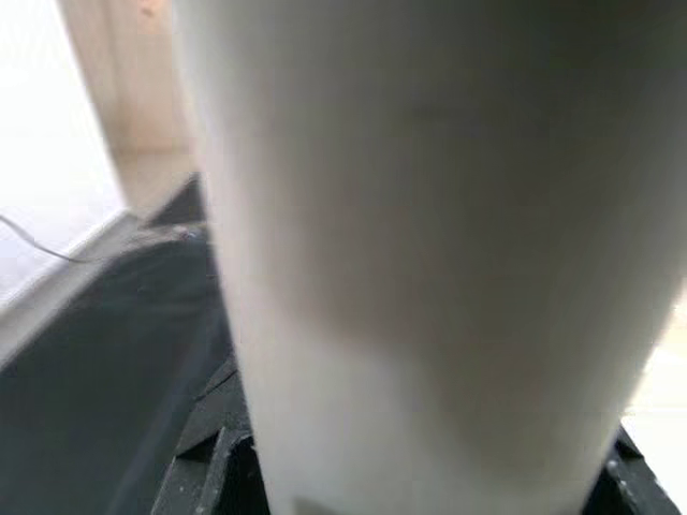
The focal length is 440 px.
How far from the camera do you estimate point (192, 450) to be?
62 mm

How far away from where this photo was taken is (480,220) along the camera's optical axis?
4.2 cm

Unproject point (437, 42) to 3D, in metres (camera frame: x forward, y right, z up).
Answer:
(0.037, 0.008, 0.018)

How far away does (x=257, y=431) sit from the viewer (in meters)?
0.062

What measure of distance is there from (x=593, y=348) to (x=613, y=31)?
0.033 meters

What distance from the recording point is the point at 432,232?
0.043 m

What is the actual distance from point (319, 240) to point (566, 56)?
28mm

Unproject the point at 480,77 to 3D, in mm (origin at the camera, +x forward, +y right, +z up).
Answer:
(37, 12, 15)

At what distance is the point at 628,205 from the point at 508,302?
0.049 feet

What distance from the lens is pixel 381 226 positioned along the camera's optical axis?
0.142ft

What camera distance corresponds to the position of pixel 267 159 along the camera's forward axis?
0.147ft

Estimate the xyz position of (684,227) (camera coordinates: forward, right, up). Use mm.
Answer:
(47, 37, 3)

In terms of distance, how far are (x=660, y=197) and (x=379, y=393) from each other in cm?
3.7

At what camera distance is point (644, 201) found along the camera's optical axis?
0.142ft

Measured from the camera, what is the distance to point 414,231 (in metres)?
0.043

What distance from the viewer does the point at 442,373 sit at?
1.94 inches
